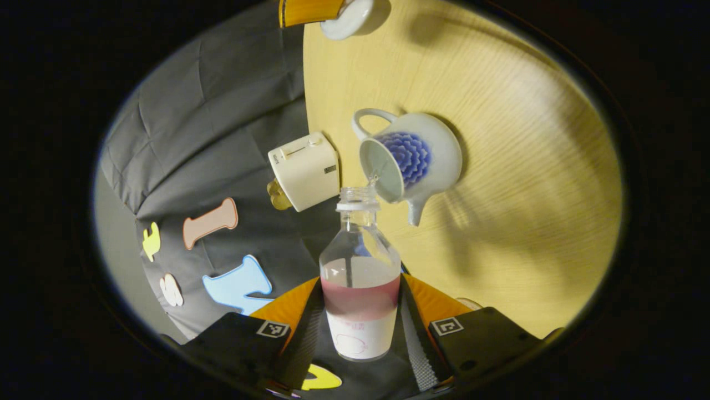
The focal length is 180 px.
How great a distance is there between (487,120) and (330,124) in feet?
1.093

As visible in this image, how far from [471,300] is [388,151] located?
29.2 centimetres

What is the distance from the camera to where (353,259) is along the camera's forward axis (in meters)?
0.107

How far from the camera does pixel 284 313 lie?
79 mm

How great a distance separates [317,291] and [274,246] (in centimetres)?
47.6

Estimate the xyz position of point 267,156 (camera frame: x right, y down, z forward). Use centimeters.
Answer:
(-28.5, -17.2, 50.5)

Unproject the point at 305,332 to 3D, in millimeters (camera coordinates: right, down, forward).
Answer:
(-26, 78, 67)

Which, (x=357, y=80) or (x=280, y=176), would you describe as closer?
(x=357, y=80)

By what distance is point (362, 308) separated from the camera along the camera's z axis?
98 mm

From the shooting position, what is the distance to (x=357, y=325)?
98 millimetres

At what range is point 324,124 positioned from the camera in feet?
1.260

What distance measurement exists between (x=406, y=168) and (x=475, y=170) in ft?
0.236

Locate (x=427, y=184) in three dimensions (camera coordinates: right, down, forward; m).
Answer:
(0.053, -0.015, 0.122)

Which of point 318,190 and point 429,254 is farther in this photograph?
point 318,190

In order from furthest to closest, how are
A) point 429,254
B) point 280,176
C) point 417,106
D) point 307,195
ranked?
1. point 307,195
2. point 280,176
3. point 429,254
4. point 417,106

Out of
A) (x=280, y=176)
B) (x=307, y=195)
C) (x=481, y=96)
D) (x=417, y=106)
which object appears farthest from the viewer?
(x=307, y=195)

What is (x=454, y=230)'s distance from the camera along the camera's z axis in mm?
186

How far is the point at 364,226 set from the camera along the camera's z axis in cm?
11.7

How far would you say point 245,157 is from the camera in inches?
18.99

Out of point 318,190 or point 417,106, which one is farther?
point 318,190

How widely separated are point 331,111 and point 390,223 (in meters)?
0.288

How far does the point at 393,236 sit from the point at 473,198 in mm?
255

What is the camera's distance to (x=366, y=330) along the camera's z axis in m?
0.098
